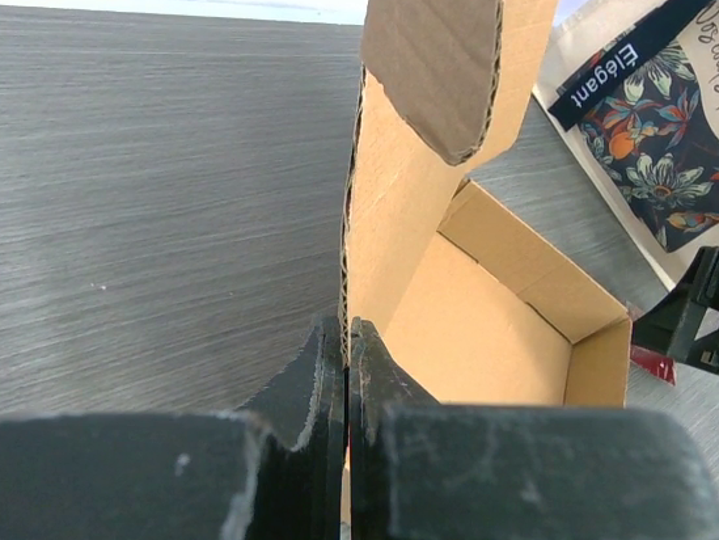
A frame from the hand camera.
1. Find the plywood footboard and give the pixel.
Not in the image.
2. I'd like to know the distance between the tray at (499, 329) and the spot at pixel (184, 311). Answer in inches. Round it. Write numbers in words.
Ten inches.
